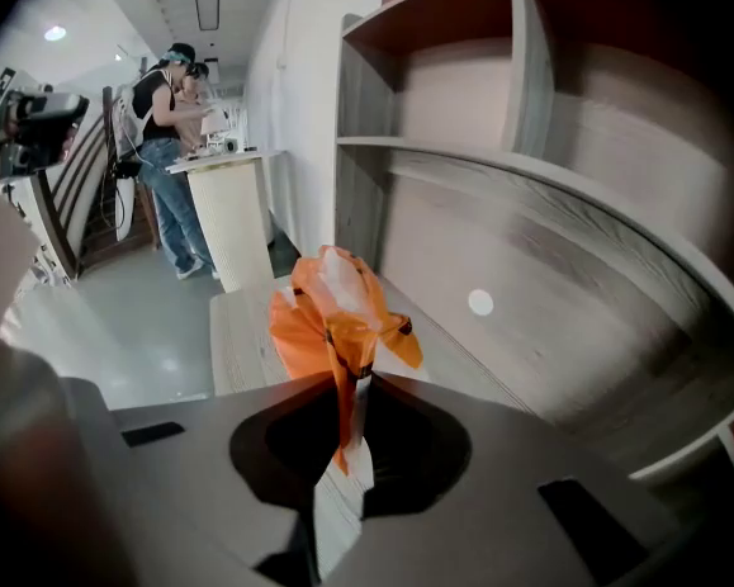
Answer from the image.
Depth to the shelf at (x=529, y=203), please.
about 7.9 inches
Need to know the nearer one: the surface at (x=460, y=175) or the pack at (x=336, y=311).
the pack at (x=336, y=311)
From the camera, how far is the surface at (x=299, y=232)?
about 45.7 inches
